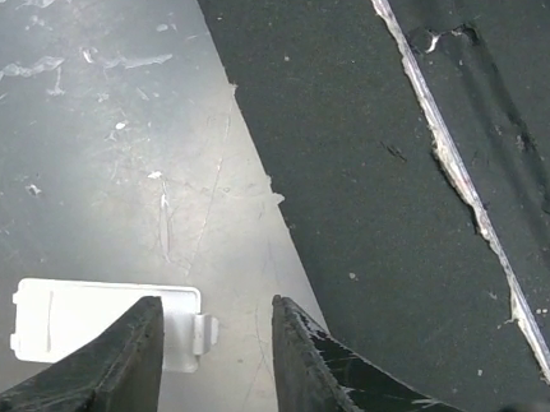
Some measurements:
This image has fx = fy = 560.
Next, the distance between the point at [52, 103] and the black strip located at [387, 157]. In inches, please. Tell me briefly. Roughly 3.9 inches.
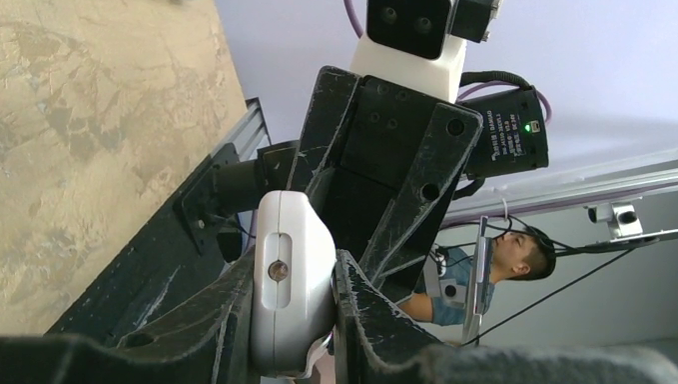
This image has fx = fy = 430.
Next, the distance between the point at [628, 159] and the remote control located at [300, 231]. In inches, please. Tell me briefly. Roughly 34.6 inches.
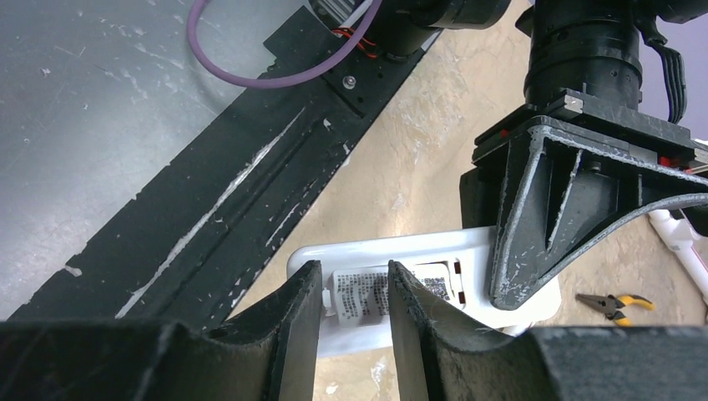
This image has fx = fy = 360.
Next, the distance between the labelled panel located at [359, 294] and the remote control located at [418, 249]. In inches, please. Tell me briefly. Roughly 1.3 inches.
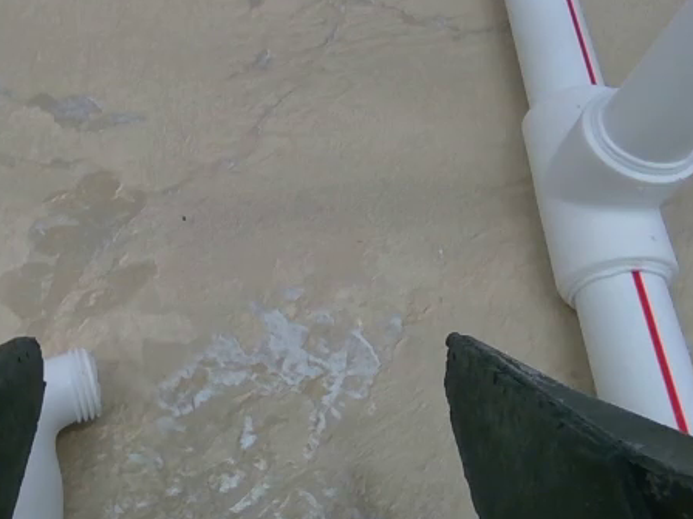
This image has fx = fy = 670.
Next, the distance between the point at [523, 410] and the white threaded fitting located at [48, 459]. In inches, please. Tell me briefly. Roughly 4.6 inches.
